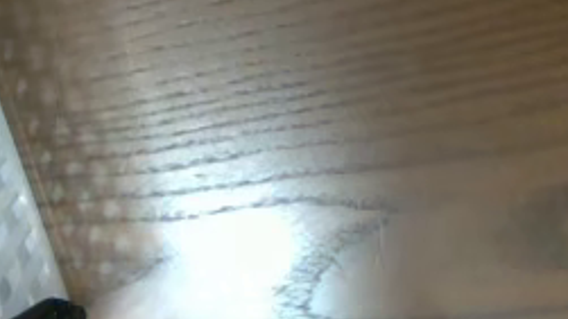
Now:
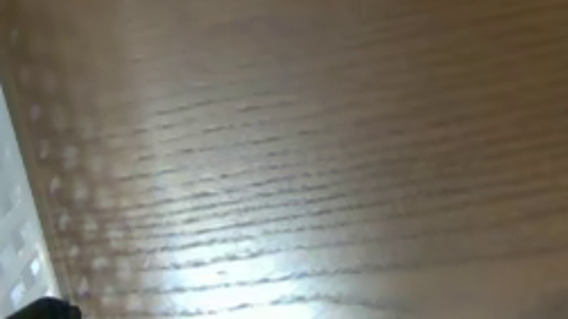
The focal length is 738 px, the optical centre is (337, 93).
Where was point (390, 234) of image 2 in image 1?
[374, 132]
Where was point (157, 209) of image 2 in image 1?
[130, 110]
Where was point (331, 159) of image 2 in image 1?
[311, 54]
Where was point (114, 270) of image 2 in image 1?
[89, 175]
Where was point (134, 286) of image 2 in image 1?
[111, 191]
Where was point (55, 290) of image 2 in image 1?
[28, 197]
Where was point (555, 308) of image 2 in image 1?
[545, 206]
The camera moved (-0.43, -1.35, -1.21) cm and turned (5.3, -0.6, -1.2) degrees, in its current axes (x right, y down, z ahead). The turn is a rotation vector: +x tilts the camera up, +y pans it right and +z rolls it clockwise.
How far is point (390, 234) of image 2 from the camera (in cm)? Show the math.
In image 1: (374, 132)
Lens distortion: small
With the camera's turn undone = (374, 132) rotated by (-5.3, 0.6, 1.2) degrees = (381, 202)
Shift in y = 202 − 234 = -32 px
Pixels from centre = 202 − 93 = 109 px
Depth = (focal length × move down − pixels from centre × move ahead) / shift = (738 × (-1.35) − 109 × (-1.21)) / (-32) = (-996.3 − (-131.89)) / (-32) = -864.41 / (-32) = 27.0 cm
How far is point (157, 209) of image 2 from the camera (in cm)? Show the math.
In image 1: (130, 110)
Lens distortion: small
With the camera's turn undone = (130, 110) rotated by (-5.3, 0.6, 1.2) degrees = (136, 174)
Shift in y = 174 − 209 = -35 px
Pixels from centre = 174 − 93 = 81 px
Depth = (focal length × move down − pixels from centre × move ahead) / shift = (738 × (-1.35) − 81 × (-1.21)) / (-35) = (-996.3 − (-98.01)) / (-35) = -898.29 / (-35) = 25.7 cm
